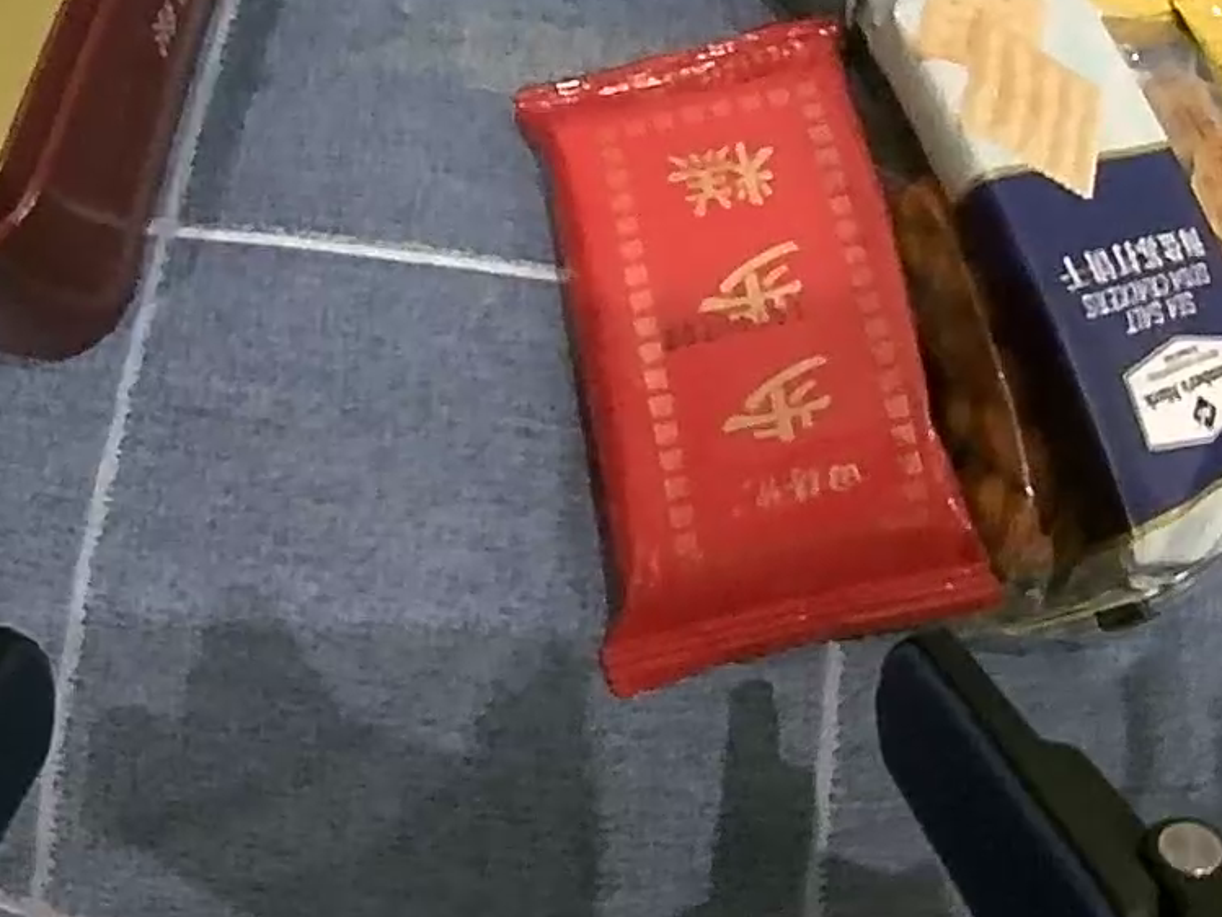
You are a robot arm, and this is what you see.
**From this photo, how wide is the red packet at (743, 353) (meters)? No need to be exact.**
Around 0.05m

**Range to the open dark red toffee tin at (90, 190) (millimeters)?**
Around 151mm

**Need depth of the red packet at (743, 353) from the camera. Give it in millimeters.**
Around 152mm

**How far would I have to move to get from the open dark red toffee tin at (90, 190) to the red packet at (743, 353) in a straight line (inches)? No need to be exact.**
Around 4in

